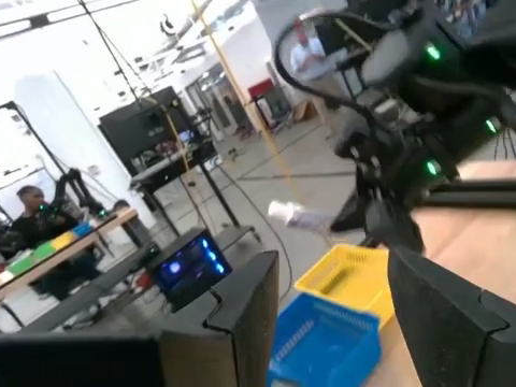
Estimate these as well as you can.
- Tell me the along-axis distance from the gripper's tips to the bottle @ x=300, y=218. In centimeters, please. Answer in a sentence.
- Along where the gripper points, the separation between its tips and the bottle @ x=300, y=218 is 25.2 cm.
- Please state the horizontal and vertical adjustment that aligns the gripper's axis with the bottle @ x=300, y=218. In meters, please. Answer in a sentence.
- To center the bottle @ x=300, y=218 on the tool axis, the gripper moves 0.010 m to the left and 0.097 m down.
